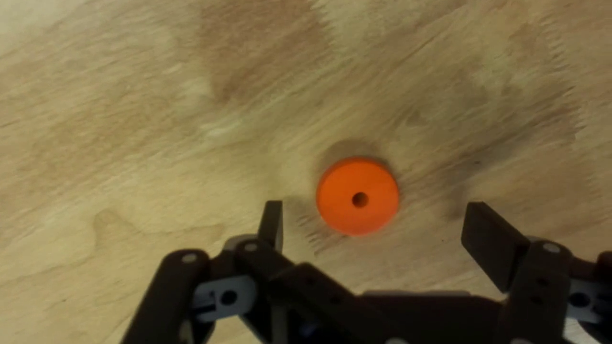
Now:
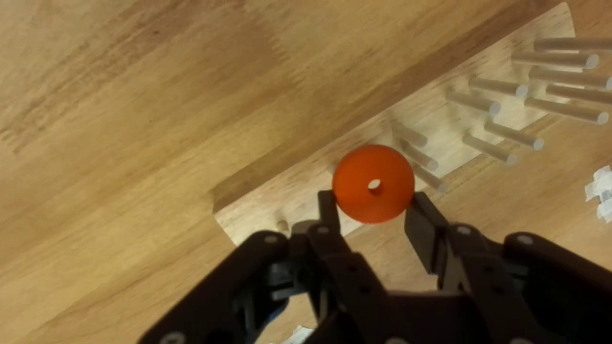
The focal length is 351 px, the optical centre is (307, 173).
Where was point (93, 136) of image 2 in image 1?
[385, 248]
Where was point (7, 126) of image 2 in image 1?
[316, 231]
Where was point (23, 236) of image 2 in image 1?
hidden
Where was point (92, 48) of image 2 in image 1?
[413, 172]
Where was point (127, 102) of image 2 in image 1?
[426, 221]
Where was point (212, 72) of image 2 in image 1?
[517, 202]
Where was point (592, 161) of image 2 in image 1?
out of view
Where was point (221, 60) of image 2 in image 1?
[530, 192]
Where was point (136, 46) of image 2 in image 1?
[453, 173]
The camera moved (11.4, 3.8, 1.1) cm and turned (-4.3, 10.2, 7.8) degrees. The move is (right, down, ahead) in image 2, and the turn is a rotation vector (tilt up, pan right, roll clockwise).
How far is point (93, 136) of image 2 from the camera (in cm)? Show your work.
In image 1: (385, 248)
Lens distortion: small
Corrected for the turn = (385, 248) rotated by (4.3, -10.2, -7.8) degrees = (328, 213)
Shift in x = 328 − 93 = 235 px
Pixels from centre = 328 − 307 = 21 px
Depth = (focal length × move right − pixels from centre × move ahead) ÷ shift = (351 × 11.4 − 21 × 1.1) ÷ 235 = (4001.4 − 23.1) ÷ 235 = 3978.3 ÷ 235 = 16.9 cm
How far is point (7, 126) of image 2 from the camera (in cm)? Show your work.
In image 1: (316, 231)
Lens distortion: small
Corrected for the turn = (316, 231) rotated by (4.3, -10.2, -7.8) degrees = (260, 207)
Shift in x = 260 − 7 = 253 px
Pixels from centre = 260 − 307 = -47 px
Depth = (focal length × move right − pixels from centre × move ahead) ÷ shift = (351 × 11.4 − (-47) × 1.1) ÷ 253 = (4001.4 − (-51.7)) ÷ 253 = 4053.1 ÷ 253 = 16.0 cm
